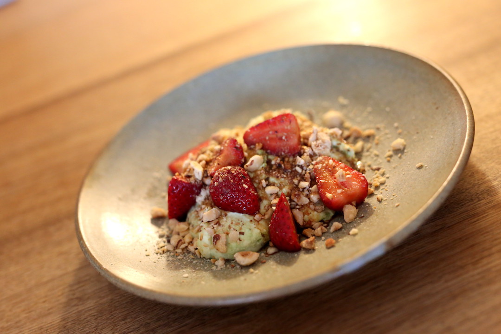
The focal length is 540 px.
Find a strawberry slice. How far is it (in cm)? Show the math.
Pixel: (276, 135)
Endpoints: (243, 135), (300, 136)
Span in the image = √((300 - 243)² + (136 - 135)²) = 57 px
Real span ≈ 3.1 cm
Depth = focal length × real span / span in the image = 540 × 3.1 / 57 = 29.4 cm
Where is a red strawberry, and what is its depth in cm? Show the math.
Pixel: (283, 227)
Endpoints: (280, 195), (287, 251)
Span in the image = √((287 - 280)² + (251 - 195)²) = 56 px
Real span ≈ 2.7 cm
Depth = focal length × real span / span in the image = 540 × 2.7 / 56 = 26.0 cm
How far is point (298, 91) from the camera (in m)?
0.358
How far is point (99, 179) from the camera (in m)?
0.321
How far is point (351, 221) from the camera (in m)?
0.263
